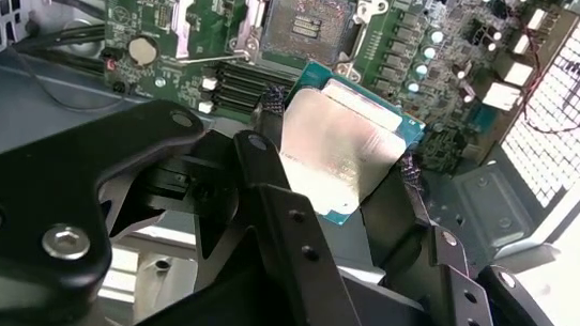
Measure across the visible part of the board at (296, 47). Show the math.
Physical size ≈ 29.6 cm
Endpoints: (106, 47), (503, 47)
Apparent size = 503 - 106 = 397 px
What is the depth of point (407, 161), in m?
0.15
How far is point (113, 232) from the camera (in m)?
0.09
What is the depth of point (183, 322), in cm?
6.3
